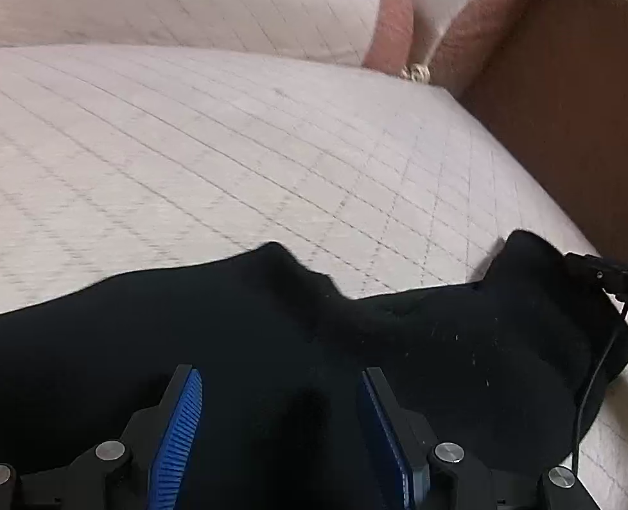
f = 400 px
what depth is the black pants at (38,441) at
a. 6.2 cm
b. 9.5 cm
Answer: b
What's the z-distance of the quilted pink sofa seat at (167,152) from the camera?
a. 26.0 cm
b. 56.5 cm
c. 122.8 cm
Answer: a
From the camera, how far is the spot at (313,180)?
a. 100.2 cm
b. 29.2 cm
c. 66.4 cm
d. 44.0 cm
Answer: b
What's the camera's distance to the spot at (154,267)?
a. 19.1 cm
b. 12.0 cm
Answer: a
